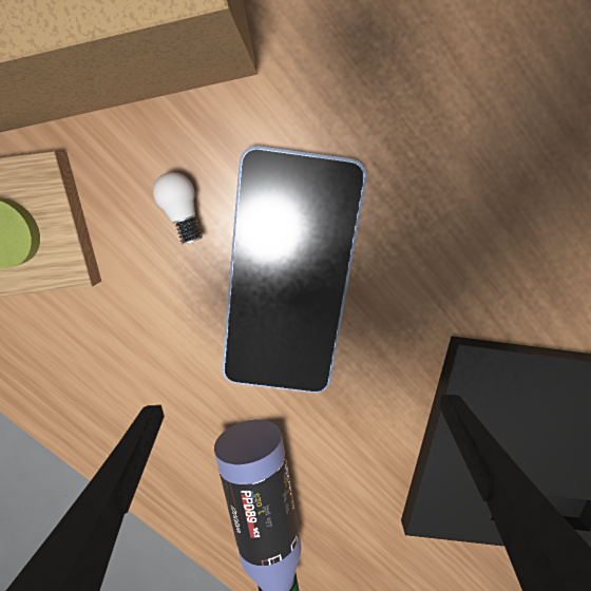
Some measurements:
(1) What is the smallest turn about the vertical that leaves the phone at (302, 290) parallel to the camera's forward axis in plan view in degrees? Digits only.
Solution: 6
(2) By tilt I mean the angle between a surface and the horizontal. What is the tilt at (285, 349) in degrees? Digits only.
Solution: 0
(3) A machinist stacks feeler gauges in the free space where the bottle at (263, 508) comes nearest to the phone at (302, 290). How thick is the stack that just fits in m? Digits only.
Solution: 0.027
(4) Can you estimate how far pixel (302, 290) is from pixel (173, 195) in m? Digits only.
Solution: 0.093
